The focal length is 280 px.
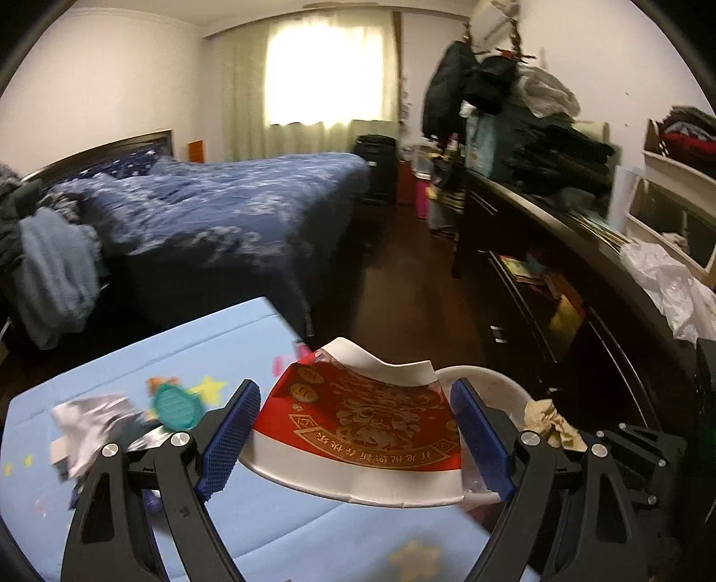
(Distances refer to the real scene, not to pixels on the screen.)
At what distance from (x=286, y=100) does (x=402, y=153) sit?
1490mm

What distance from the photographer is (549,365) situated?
50.4 centimetres

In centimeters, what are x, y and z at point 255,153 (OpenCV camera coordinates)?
(-118.4, -186.2, 279.0)

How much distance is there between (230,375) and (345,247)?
1.589 metres

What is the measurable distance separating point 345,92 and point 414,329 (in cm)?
273.6

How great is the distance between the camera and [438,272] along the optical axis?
154.9cm

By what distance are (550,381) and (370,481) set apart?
0.600m

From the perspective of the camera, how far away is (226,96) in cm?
233.0

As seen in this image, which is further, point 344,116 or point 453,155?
point 344,116

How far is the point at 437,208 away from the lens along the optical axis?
6.545ft

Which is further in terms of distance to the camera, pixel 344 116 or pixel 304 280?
pixel 344 116

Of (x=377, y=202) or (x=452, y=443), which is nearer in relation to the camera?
(x=452, y=443)

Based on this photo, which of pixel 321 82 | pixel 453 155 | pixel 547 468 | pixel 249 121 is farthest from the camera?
pixel 249 121

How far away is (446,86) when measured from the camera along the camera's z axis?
105.9 cm

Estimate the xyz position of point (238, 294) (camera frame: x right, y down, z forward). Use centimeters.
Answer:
(-26.7, -3.1, 60.2)

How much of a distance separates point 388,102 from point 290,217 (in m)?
2.660

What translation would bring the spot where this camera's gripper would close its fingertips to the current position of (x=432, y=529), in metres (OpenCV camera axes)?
(0.062, 0.136, 0.024)

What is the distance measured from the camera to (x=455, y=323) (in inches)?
45.88

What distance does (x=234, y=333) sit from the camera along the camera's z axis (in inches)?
13.45

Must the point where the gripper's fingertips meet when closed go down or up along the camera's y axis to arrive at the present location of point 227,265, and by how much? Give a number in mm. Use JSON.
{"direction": "up", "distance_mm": 129}

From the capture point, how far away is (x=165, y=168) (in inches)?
65.47

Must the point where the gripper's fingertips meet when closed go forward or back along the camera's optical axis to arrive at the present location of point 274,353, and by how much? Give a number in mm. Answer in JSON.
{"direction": "forward", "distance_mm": 185}

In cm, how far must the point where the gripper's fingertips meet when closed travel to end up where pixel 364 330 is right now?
99.2

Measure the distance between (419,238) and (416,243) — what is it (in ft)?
0.391

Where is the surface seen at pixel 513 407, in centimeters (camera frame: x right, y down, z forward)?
(25.5, 15.7, 36.4)

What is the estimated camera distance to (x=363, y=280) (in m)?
1.455

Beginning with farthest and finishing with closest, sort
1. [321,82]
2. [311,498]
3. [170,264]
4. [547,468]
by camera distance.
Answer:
[321,82] > [170,264] > [311,498] > [547,468]
